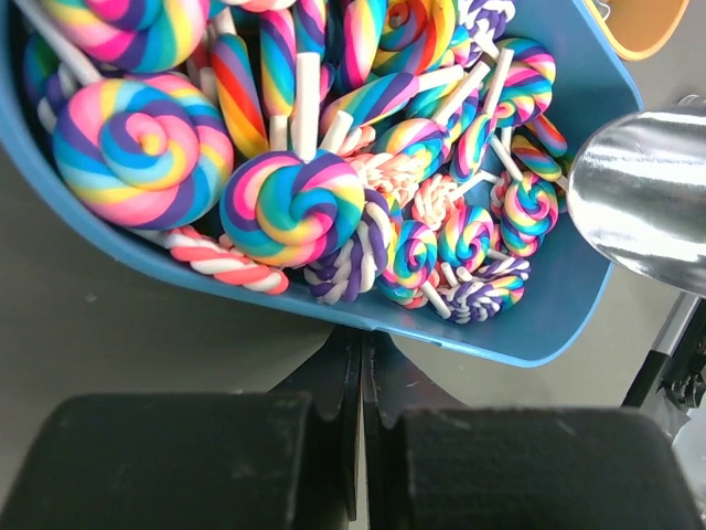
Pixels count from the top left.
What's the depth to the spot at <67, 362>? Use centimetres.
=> about 10.1 centimetres
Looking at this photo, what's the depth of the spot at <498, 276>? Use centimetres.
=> about 15.9 centimetres
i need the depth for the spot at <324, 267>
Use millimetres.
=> about 97 millimetres
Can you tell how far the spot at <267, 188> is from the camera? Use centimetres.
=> about 8.2 centimetres
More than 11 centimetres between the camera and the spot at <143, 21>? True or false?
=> false
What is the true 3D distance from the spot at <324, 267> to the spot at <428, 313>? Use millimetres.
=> about 62 millimetres
